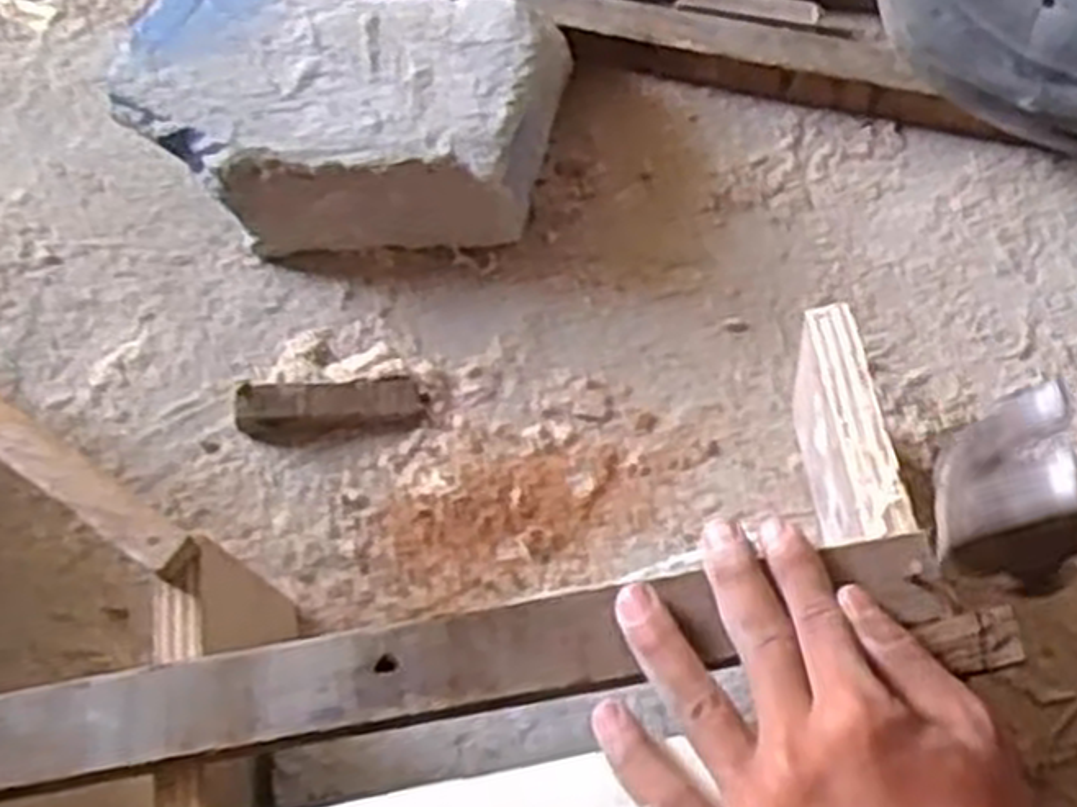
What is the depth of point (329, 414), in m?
0.61
